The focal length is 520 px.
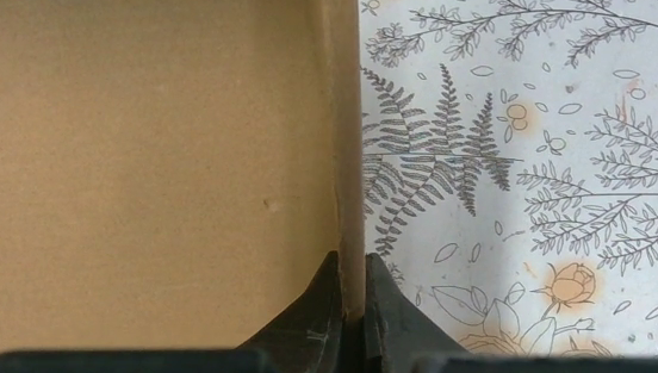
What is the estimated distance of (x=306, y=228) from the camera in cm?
15.9

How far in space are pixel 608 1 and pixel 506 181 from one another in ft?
0.353

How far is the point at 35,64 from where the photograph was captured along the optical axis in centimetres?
14.7

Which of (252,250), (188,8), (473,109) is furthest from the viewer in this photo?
(473,109)

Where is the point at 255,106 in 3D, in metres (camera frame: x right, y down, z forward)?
(-0.020, -0.023, 0.148)

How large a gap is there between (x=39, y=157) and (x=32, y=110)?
0.048 ft

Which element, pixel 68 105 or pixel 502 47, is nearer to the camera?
pixel 68 105

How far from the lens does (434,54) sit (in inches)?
10.20

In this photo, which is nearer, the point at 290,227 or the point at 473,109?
the point at 290,227

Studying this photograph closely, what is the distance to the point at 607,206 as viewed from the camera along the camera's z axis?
0.728 feet

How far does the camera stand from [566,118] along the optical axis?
0.237 m

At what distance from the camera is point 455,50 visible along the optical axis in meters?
0.257

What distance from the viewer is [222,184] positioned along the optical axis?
157 mm

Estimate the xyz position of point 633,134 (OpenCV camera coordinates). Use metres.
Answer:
(0.140, -0.024, 0.229)

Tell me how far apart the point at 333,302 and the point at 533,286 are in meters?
0.145

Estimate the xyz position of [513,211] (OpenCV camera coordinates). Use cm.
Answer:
(8.4, 1.1, 23.0)

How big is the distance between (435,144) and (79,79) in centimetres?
15.5

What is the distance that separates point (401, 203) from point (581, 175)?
83mm

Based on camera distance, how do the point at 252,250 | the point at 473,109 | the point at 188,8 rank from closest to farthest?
the point at 188,8
the point at 252,250
the point at 473,109

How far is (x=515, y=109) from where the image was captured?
0.243 metres

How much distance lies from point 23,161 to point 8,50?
3.2 cm

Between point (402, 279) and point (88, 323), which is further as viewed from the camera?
point (402, 279)

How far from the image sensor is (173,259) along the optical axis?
166mm
